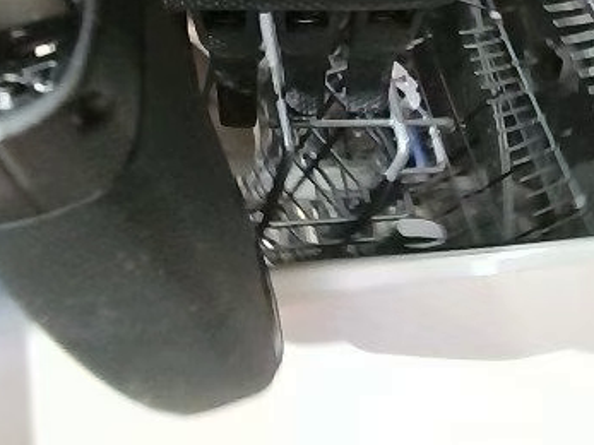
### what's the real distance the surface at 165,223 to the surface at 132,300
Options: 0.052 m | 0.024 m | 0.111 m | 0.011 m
0.011 m

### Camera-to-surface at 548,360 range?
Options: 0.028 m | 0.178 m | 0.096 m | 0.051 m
0.178 m

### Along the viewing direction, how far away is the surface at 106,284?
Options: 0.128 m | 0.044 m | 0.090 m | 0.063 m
0.063 m

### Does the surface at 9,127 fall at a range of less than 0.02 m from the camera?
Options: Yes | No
No

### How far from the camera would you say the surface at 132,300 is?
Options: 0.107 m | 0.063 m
0.063 m

